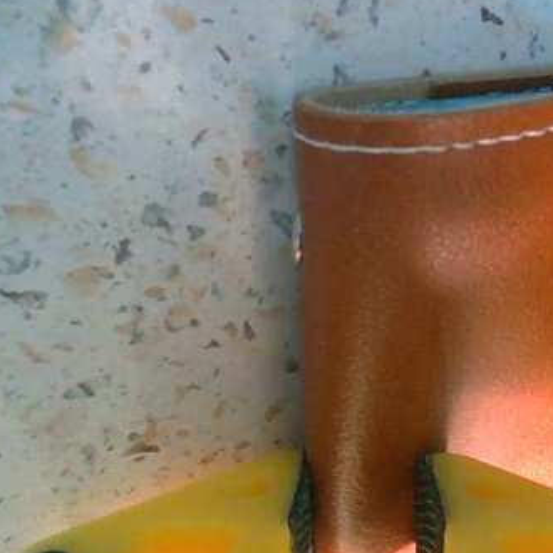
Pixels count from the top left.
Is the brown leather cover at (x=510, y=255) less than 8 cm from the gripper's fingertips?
yep
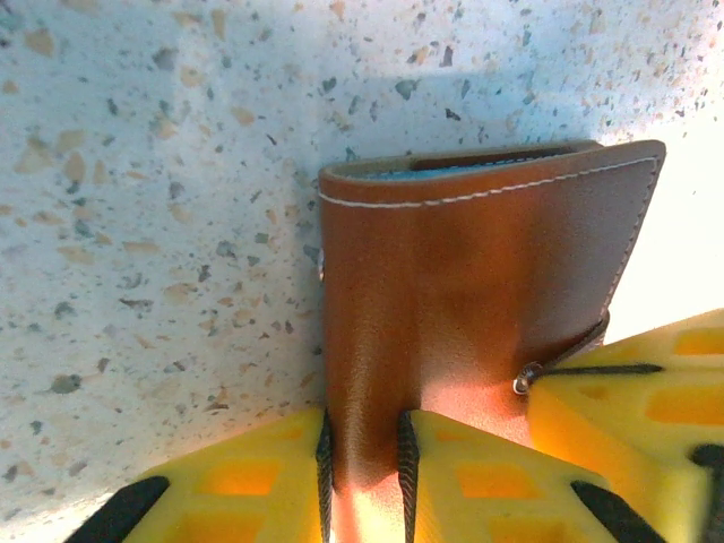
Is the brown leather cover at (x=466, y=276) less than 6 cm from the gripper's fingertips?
yep
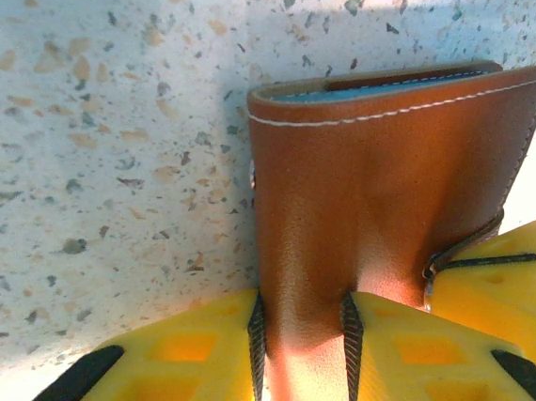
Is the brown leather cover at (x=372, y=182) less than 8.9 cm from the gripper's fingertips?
yep
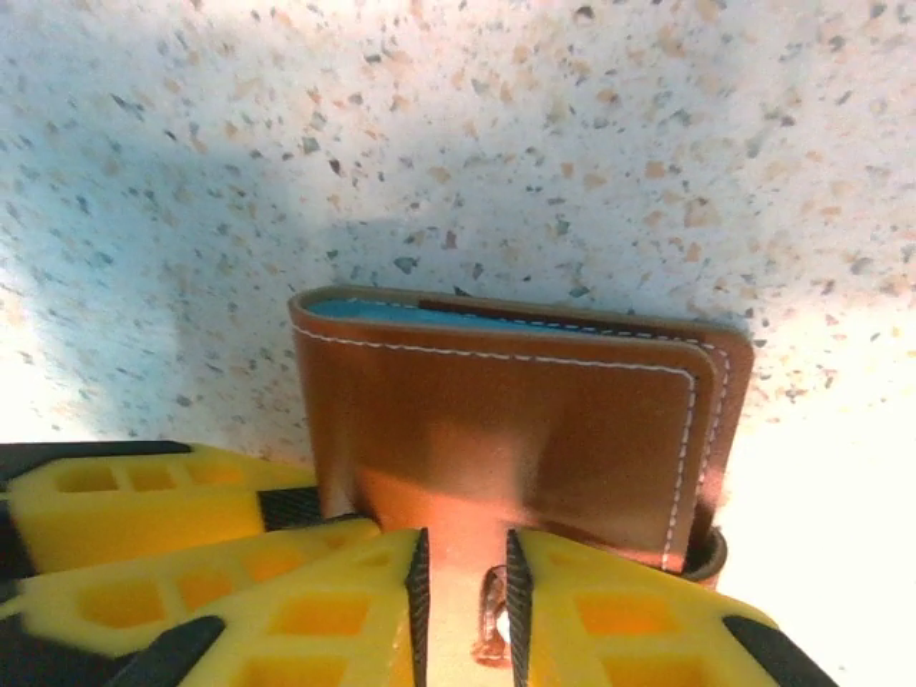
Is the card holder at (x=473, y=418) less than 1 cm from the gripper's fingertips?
nope
